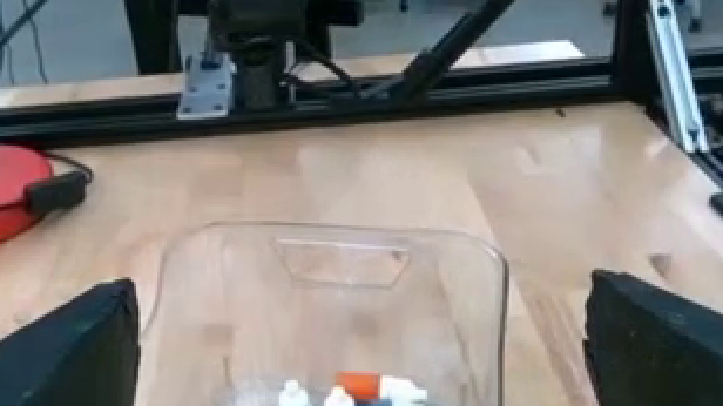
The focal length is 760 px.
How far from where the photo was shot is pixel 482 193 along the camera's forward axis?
0.612m

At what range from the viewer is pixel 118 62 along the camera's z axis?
111.12 inches

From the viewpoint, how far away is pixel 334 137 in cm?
70.8

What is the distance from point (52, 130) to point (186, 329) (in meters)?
0.337

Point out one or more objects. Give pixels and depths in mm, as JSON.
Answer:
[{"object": "orange cap", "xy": [357, 383], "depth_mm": 412}]

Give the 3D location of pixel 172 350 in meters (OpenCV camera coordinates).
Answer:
(-0.118, 0.092, 0.468)

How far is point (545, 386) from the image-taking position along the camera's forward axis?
1.432 feet

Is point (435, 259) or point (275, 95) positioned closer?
point (435, 259)

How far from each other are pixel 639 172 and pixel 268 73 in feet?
1.110

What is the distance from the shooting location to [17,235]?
1.909ft

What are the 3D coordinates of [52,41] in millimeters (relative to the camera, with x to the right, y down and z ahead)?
(-1320, -690, 3099)

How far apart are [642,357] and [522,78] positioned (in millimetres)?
703

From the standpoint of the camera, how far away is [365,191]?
24.47 inches

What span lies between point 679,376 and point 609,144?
61.6 centimetres

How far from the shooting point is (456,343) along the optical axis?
0.467m

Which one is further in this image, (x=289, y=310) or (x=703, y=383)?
(x=289, y=310)

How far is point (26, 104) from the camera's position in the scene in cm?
77.5

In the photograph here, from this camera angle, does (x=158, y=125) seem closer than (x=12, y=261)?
No
